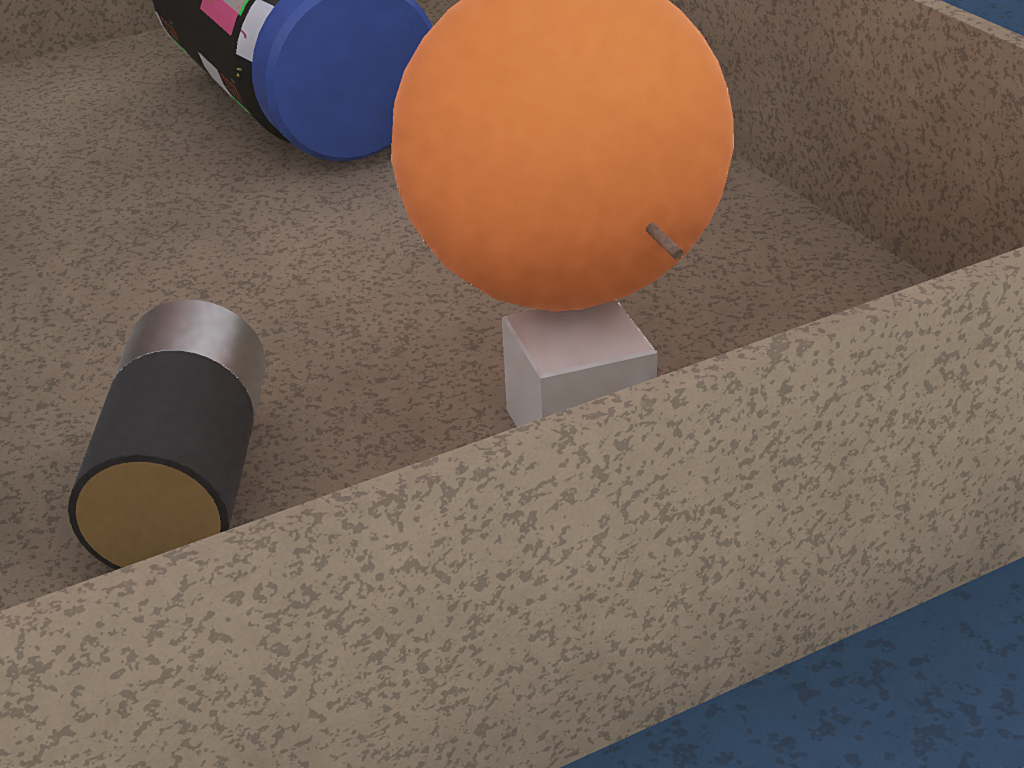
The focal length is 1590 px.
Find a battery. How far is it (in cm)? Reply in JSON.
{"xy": [170, 435], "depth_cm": 32.6}
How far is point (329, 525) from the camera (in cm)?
23.7
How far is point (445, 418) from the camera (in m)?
0.38
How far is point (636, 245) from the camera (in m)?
0.34
